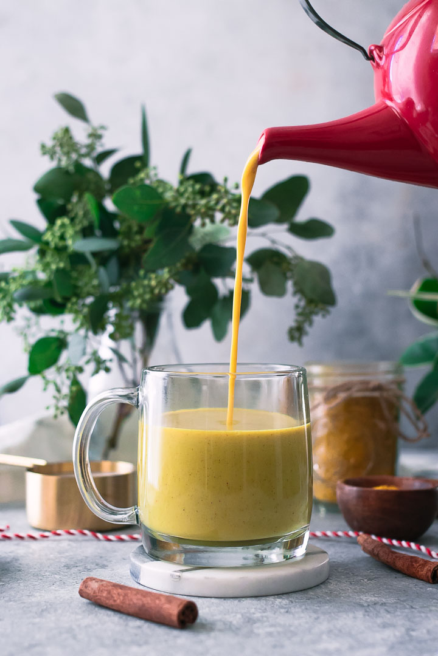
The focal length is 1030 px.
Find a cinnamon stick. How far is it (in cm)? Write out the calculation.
Pixel: (139, 603)
Edges: (80, 587), (197, 616)
Apparent span = √((197 - 80)² + (616 - 587)²) = 121 px
Actual span ≈ 5.6 cm
Distance = focal length · actual span / apparent span = 1030 · 5.6 / 121 = 47.7 cm
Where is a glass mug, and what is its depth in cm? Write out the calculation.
Pixel: (213, 464)
Edges: (76, 429), (311, 488)
Apparent span = √((311 - 76)² + (488 - 429)²) = 242 px
Actual span ≈ 12.4 cm
Distance = focal length · actual span / apparent span = 1030 · 12.4 / 242 = 52.8 cm
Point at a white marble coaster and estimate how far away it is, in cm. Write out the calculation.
Pixel: (230, 576)
Edges: (132, 576), (327, 574)
Apparent span = √((327 - 132)² + (576 - 574)²) = 195 px
Actual span ≈ 9.7 cm
Distance = focal length · actual span / apparent span = 1030 · 9.7 / 195 = 51.2 cm
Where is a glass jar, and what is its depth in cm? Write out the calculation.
Pixel: (352, 421)
Edges: (335, 502), (362, 362)
Apparent span = √((362 - 335)² + (502 - 362)²) = 143 px
Actual span ≈ 9.9 cm
Distance = focal length · actual span / apparent span = 1030 · 9.9 / 143 = 71.3 cm
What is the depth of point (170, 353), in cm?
76.1
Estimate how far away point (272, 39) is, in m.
0.931
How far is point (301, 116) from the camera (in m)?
0.933
